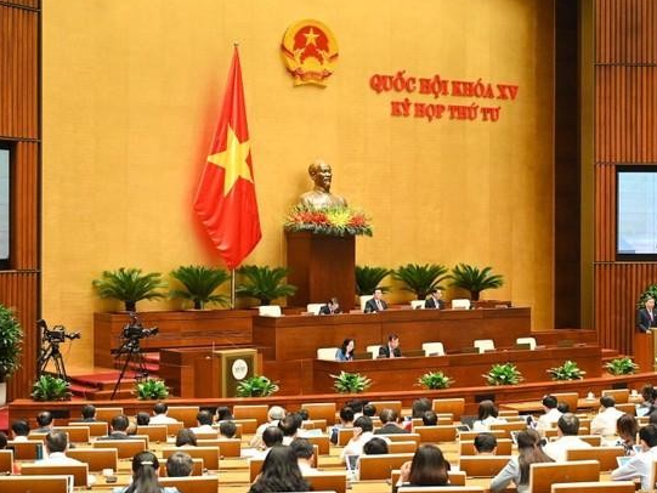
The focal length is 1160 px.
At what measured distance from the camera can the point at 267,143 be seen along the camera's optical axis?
18.6 meters

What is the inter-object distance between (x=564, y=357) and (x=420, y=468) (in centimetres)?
1080

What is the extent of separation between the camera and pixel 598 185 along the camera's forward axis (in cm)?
1971

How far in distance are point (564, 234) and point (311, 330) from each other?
24.9 ft

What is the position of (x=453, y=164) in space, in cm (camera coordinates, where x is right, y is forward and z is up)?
(219, 2031, 144)

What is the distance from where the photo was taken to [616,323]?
19777 mm

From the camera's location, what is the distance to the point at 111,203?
17.2 metres

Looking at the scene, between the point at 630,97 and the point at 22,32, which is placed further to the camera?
the point at 630,97

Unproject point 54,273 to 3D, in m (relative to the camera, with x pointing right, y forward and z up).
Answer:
(-3.90, 16.54, -0.39)

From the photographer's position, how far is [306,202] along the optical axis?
1816 centimetres

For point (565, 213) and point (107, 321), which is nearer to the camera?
point (107, 321)

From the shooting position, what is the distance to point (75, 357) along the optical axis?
16609 mm

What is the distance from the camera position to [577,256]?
20.9m

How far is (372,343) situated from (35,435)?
6.77m

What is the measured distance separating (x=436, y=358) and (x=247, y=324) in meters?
3.59

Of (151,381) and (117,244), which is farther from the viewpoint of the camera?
(117,244)

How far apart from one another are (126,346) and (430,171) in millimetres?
7636

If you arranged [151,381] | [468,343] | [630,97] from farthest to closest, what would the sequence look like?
[630,97]
[468,343]
[151,381]

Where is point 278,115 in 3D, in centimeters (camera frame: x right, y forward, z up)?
(-80, 1873, 211)

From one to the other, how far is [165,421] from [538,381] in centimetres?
650

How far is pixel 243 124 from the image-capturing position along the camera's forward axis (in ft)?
58.6

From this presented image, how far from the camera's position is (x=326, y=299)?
17.8m

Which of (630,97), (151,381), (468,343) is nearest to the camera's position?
(151,381)
